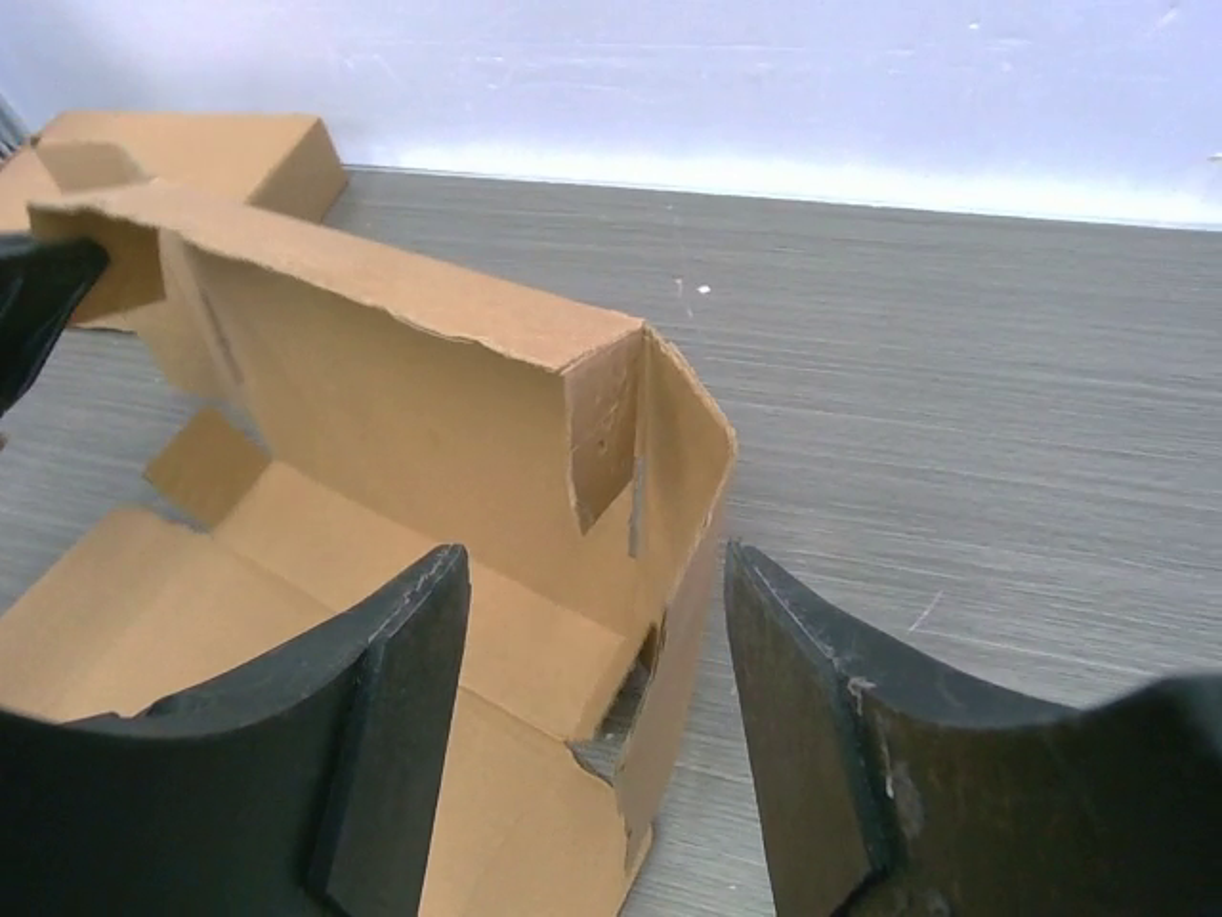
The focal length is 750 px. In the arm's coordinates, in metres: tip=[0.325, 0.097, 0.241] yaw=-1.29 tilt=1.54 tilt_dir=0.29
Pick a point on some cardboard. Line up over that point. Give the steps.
Cardboard: pixel (472, 377)
Where the gripper would land: (646, 817)
Error right in the image ≈ -0.055 m
Error up in the image ≈ 0.126 m
Image right, in the arm's axes = (cos(yaw), sin(yaw)) = (cos(-1.29), sin(-1.29)) = (0.277, -0.961)
Image up, in the arm's axes = (-sin(yaw), cos(yaw)) = (0.961, 0.277)
Move = error right × image right + error up × image up = -0.055 × (0.277, -0.961) + 0.126 × (0.961, 0.277) = (0.106, 0.088) m
New position = tip + move = (0.325, 0.097) + (0.106, 0.088) = (0.431, 0.185) m
Distance to move = √(0.106² + 0.088²) = 0.138 m
Lined up already (within 0.02 m)? 0.138 ≥ 0.02, so no
